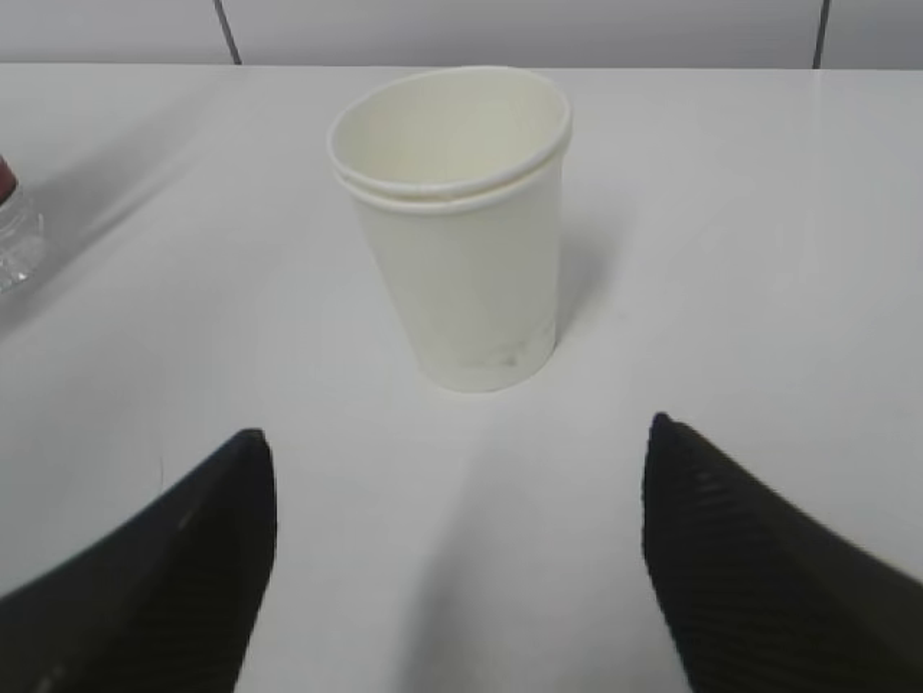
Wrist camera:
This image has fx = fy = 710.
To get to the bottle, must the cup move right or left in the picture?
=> Left
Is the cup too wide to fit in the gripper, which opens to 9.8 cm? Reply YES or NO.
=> NO
